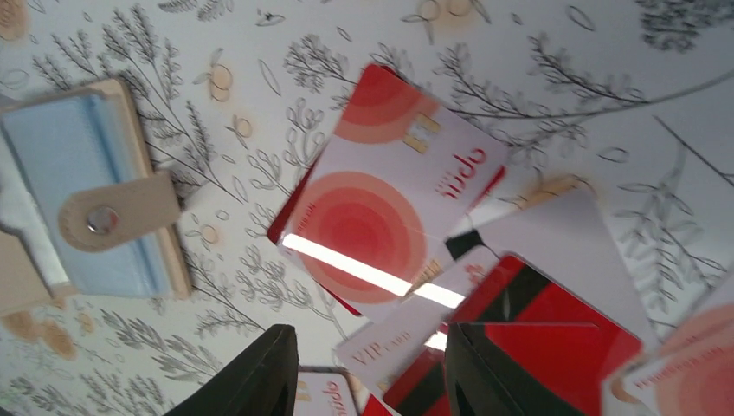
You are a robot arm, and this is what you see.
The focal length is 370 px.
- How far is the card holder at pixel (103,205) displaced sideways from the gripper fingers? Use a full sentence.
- The lateral offset of the card holder at pixel (103,205) from the gripper fingertips is 3.8 in left.
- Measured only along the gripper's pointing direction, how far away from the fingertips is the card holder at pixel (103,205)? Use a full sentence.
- Looking down the gripper's axis, the fingertips are behind the card holder at pixel (103,205) by 1.7 in.
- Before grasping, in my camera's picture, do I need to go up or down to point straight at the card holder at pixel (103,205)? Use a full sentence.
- To aim directly at the card holder at pixel (103,205), the end effector must shift, in its own camera frame, up.
